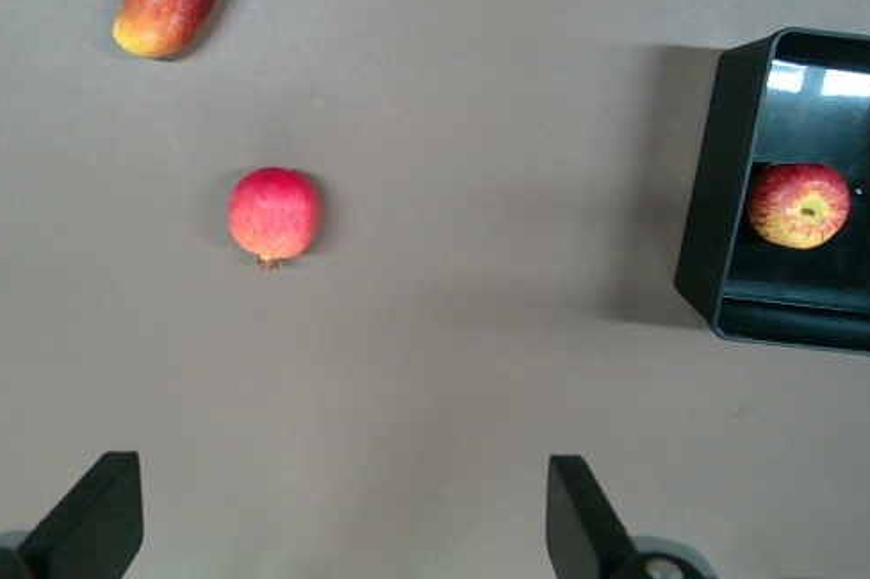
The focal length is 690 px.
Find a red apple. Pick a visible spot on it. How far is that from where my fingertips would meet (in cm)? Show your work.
Where the fingertips would meet: pixel (343, 491), depth ~ 16.4 cm
Red apple: pixel (796, 200), depth ~ 55.9 cm
Forward = object depth - fingertip depth = 55.9 - 16.4 = 39.5 cm
Right of the fingertips ~ 34.3 cm
Down from the fingertips ~ -8.7 cm
Total distance = sqrt(forward**2 + right**2 + down**2) = sqrt(39.5**2 + 34.3**2 + (-8.7)**2) = 53.0 cm
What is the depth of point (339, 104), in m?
0.612
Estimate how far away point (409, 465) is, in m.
0.679
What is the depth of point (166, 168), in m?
0.624
